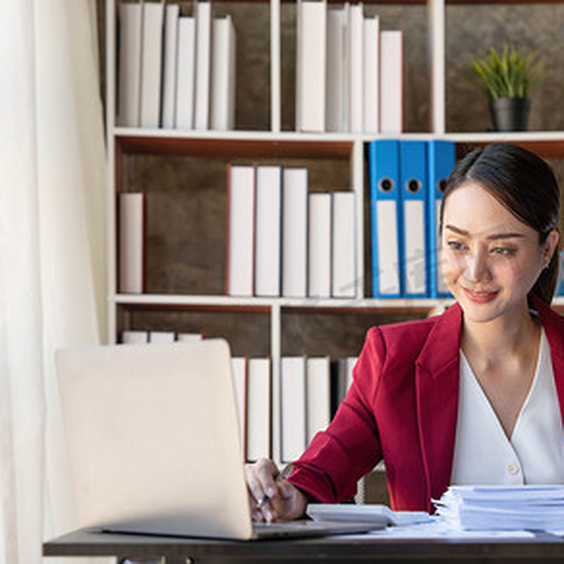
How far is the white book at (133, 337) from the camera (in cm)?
293.4
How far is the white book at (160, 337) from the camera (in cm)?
295.3
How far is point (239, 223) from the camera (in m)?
2.934
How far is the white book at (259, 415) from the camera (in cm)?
292.6
